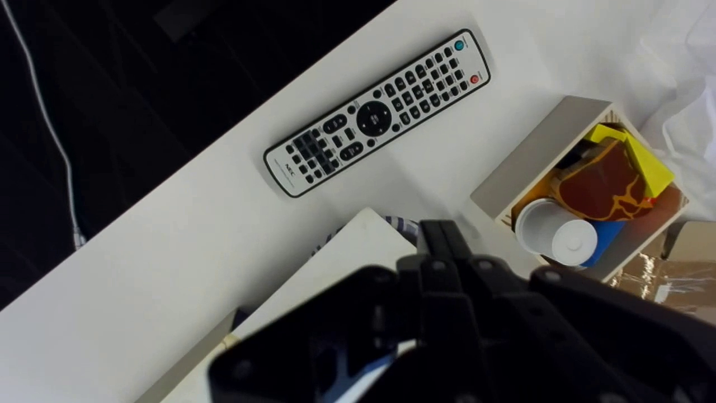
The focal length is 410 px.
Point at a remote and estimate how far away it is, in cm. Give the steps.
Position in the image: (408, 89)
Endpoints: (273, 180), (481, 51)
Span in pixels = sqrt((481 - 273)**2 + (180 - 51)**2) = 245 px
Physical span ~ 20.7 cm
Depth = focal length * physical span / span in pixels = 410 * 20.7 / 245 = 34.6 cm
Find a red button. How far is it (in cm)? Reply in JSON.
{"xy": [475, 79], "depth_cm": 34.8}
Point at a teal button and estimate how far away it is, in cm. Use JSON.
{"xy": [458, 44], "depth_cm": 33.7}
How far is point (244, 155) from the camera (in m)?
0.365
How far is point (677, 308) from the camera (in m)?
0.417
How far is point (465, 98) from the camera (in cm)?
37.4
